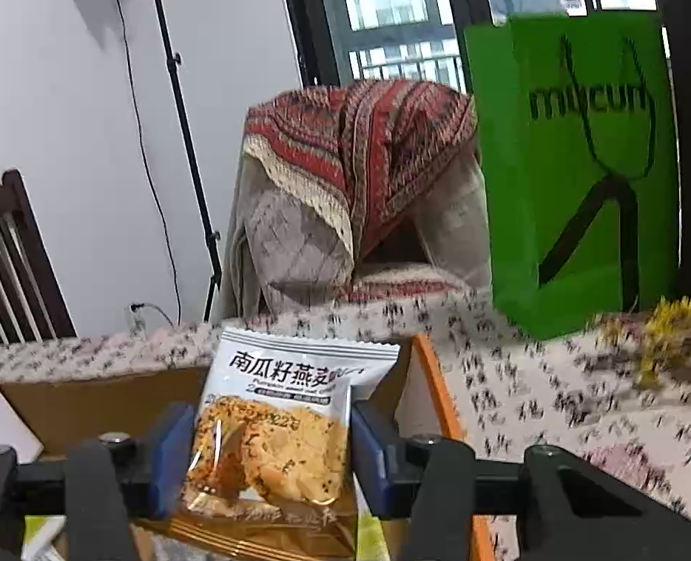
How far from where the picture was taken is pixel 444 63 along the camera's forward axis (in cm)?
201.6

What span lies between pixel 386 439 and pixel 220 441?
0.156 feet

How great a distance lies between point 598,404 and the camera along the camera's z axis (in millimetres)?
353

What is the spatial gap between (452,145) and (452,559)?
1027mm

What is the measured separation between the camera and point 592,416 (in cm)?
34.4

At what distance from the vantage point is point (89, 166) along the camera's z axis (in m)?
1.44

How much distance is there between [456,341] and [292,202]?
63.4 centimetres

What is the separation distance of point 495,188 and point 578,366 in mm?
172

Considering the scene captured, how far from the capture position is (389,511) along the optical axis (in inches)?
3.75

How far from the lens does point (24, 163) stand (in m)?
1.13

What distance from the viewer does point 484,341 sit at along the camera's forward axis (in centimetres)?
47.3

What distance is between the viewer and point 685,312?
35.9 centimetres

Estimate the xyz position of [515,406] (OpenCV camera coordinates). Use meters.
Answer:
(0.123, 0.088, 0.374)

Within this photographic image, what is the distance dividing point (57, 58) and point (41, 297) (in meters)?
0.71

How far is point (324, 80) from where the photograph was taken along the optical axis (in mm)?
1821

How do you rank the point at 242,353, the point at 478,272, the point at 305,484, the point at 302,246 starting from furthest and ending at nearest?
1. the point at 478,272
2. the point at 302,246
3. the point at 242,353
4. the point at 305,484

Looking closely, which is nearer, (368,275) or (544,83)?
(544,83)

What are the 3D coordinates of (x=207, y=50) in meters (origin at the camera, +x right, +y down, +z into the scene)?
(-0.421, -0.735, 1.603)

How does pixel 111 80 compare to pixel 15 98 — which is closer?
pixel 15 98

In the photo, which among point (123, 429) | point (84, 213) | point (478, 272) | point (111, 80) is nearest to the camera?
point (123, 429)

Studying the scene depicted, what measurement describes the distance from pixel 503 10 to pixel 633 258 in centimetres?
215.6

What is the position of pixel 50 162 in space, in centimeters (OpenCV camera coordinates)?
(-74.7, -30.9, 124.3)

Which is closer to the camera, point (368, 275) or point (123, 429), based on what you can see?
point (123, 429)
